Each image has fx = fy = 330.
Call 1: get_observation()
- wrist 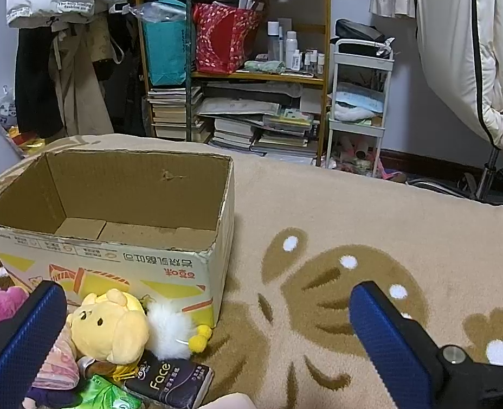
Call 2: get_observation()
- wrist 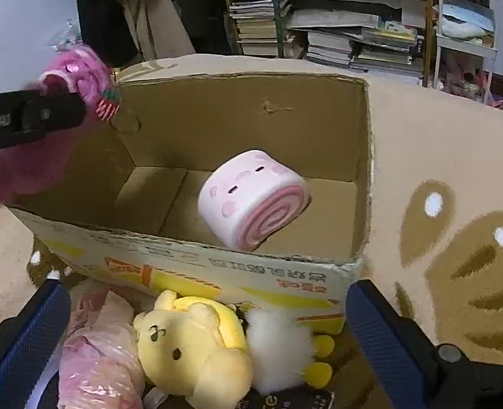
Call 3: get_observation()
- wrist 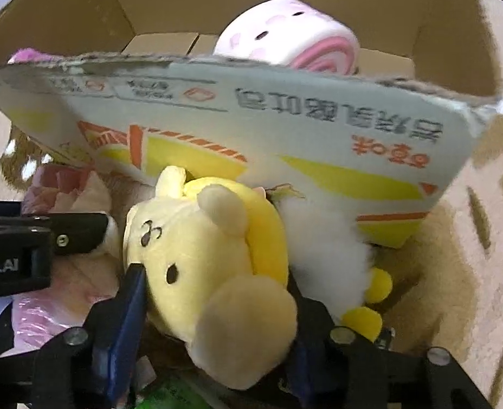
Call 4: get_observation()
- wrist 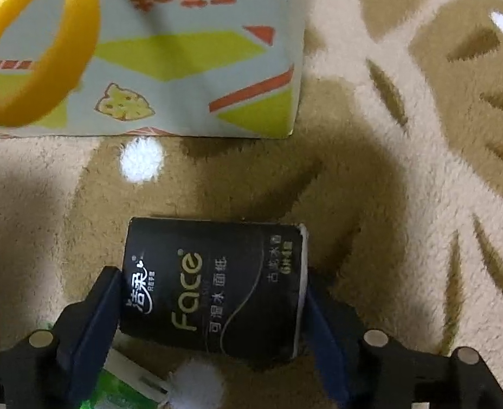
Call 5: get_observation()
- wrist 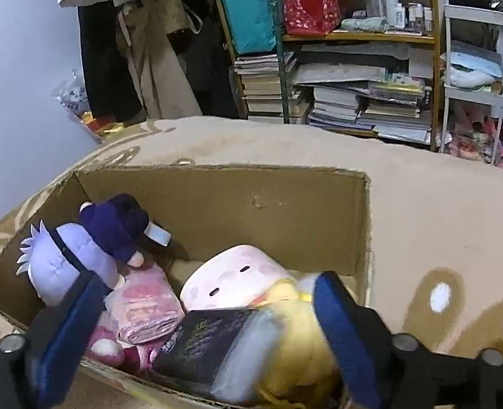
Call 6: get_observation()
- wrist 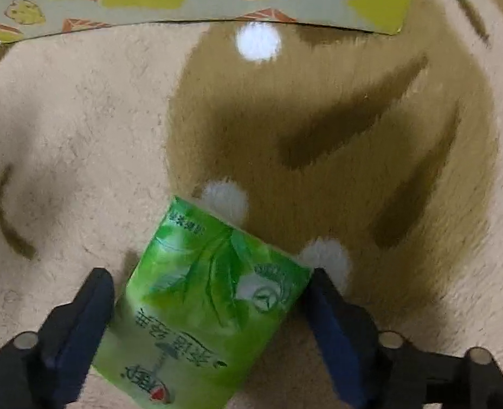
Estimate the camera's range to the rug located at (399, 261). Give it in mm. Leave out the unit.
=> 116
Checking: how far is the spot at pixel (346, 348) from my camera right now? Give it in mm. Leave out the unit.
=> 79
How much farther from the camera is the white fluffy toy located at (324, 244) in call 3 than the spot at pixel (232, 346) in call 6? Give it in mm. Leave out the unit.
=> 21
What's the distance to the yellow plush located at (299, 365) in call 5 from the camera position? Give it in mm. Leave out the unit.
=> 141
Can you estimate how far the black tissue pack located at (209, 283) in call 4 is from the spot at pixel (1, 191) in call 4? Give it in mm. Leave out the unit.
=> 120
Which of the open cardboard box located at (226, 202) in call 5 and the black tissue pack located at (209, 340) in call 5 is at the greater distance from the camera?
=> open cardboard box
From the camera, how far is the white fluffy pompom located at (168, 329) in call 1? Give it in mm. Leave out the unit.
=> 264
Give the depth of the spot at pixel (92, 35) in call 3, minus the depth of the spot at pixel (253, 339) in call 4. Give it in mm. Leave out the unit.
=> 123
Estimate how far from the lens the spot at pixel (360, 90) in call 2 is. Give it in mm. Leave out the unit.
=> 218
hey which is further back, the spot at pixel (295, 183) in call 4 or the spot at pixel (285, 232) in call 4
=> spot at pixel (295, 183) in call 4
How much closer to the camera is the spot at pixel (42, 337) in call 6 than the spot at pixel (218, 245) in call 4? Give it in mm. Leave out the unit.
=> 30
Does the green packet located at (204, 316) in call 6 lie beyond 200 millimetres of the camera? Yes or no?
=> no
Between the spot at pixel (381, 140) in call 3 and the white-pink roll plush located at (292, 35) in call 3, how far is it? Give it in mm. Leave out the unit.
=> 96
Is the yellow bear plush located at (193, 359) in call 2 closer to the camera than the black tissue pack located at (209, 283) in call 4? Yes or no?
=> no
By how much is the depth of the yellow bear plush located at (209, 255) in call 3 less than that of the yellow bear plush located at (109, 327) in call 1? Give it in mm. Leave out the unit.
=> 136
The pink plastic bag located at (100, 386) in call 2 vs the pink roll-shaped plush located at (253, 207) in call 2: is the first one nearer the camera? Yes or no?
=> yes
